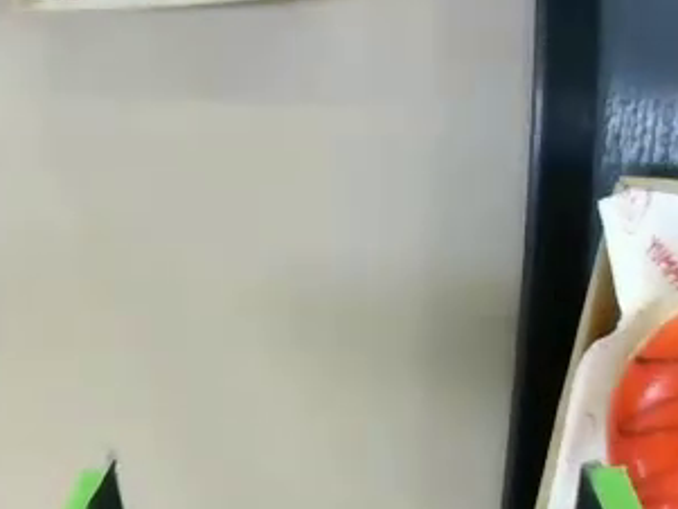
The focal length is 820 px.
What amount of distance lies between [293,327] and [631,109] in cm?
15.2

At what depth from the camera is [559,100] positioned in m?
0.256

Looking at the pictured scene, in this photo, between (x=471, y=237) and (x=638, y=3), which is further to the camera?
(x=471, y=237)

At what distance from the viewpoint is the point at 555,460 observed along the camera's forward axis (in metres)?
0.254

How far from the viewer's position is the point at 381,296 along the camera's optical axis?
1.003 feet

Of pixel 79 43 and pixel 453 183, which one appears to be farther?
pixel 79 43

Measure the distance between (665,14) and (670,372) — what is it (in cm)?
11.6

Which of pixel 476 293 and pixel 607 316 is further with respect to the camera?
pixel 476 293

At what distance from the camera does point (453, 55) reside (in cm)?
28.0

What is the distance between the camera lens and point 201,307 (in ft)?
1.095

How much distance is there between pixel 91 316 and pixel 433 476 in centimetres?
16.5

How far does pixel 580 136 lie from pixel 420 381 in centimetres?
11.0

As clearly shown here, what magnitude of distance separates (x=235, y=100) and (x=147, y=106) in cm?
4.1

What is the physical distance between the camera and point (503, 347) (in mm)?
293

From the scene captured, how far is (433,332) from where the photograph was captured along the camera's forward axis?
301 mm

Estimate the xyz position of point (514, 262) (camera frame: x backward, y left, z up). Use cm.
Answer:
(-28.6, -6.2, -0.3)

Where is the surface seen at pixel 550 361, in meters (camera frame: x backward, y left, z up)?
(-0.275, -0.073, -0.037)

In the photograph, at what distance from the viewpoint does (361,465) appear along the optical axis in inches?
12.69

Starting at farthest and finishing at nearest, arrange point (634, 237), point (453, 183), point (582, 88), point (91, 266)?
point (91, 266), point (453, 183), point (582, 88), point (634, 237)

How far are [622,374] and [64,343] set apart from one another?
248 mm

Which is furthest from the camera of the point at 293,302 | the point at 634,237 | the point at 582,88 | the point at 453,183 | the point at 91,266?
the point at 91,266

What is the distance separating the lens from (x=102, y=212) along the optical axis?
34.3 cm

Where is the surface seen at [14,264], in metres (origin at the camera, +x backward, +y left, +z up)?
(-0.366, 0.153, -0.005)
